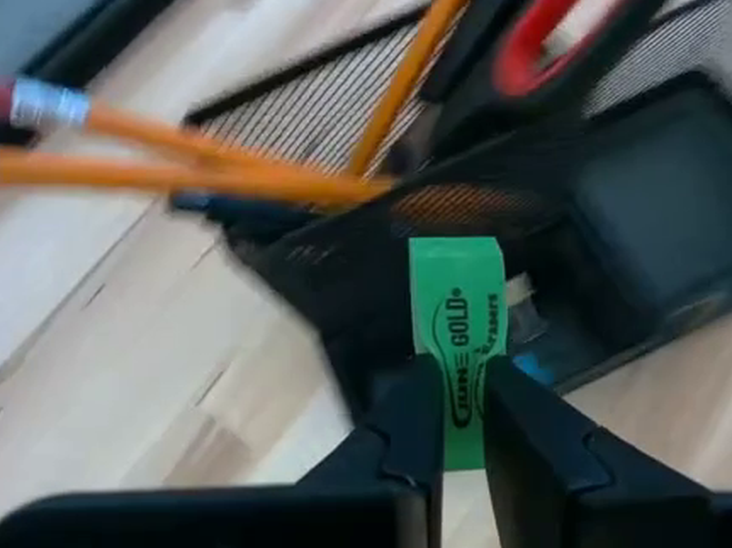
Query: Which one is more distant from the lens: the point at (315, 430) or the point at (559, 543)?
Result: the point at (315, 430)
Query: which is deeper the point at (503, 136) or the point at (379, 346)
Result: the point at (379, 346)
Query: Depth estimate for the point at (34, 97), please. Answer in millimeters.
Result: approx. 130 millimetres
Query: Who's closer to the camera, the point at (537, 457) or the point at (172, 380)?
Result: the point at (537, 457)
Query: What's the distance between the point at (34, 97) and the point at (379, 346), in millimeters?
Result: approx. 135 millimetres
